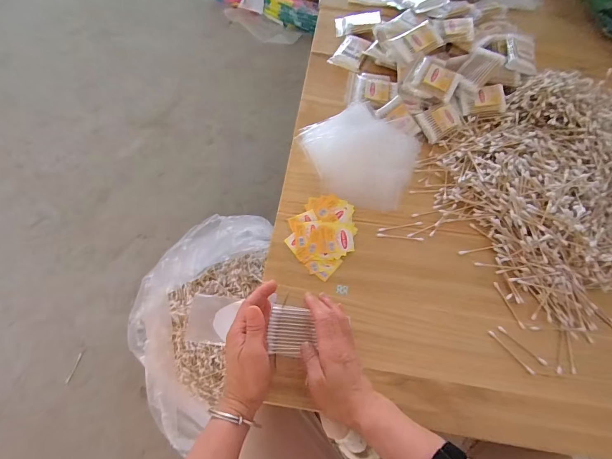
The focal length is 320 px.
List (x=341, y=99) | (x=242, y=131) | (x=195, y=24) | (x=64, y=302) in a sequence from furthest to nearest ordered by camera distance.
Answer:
(x=195, y=24) → (x=242, y=131) → (x=64, y=302) → (x=341, y=99)

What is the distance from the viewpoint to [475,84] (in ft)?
1.776

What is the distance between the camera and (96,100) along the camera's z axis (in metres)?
1.300

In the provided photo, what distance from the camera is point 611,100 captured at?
545 mm

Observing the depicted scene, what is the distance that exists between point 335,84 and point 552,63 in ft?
1.493

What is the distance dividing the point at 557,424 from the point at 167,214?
1029 mm

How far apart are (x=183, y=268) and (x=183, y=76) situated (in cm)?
77.0

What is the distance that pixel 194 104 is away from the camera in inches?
45.85

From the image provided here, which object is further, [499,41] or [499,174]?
[499,41]

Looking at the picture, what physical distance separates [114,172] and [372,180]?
97.6 centimetres

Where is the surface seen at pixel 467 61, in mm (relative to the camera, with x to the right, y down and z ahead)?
(283, -294, 564)

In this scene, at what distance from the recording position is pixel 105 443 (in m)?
0.825

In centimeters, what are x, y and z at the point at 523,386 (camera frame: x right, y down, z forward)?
(27.2, 19.7, 40.4)

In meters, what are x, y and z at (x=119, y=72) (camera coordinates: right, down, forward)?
(-0.771, -0.648, 1.335)

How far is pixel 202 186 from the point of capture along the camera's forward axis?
1.084 metres

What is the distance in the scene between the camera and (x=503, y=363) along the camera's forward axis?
1.371ft

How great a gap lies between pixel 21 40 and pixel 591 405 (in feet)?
6.706

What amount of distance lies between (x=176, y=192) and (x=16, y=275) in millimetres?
530

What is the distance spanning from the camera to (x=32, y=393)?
85.1 centimetres

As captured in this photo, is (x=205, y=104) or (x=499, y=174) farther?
(x=205, y=104)

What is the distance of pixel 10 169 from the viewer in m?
1.096

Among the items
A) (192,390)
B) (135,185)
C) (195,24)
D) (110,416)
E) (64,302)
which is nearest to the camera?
(192,390)

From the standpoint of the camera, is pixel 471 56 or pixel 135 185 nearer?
pixel 471 56
